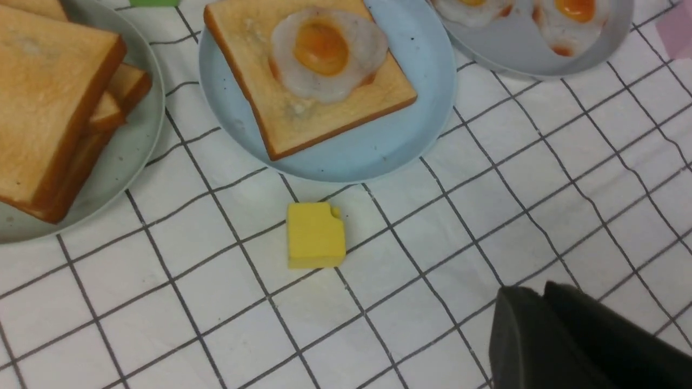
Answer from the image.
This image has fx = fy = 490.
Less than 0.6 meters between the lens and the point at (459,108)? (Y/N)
Y
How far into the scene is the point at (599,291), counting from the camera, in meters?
Approx. 0.35 meters
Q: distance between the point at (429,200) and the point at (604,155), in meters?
Approx. 0.15 meters
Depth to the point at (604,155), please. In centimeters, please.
Approx. 39 centimeters
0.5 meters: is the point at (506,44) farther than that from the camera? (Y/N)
N
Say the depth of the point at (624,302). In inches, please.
Approx. 14 inches
